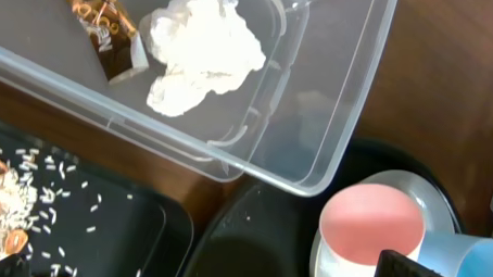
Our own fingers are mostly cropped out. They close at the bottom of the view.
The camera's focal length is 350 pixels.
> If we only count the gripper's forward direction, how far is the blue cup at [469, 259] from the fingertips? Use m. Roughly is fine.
Around 0.17 m to go.
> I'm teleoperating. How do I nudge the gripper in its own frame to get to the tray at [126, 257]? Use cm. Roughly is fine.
The gripper should go 6 cm left, 13 cm down and 14 cm forward.
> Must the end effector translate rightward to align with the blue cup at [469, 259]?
yes
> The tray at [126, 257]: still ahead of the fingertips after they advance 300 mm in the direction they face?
no
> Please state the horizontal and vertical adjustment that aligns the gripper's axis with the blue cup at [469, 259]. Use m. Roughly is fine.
It's 0.24 m right and 0.16 m down.
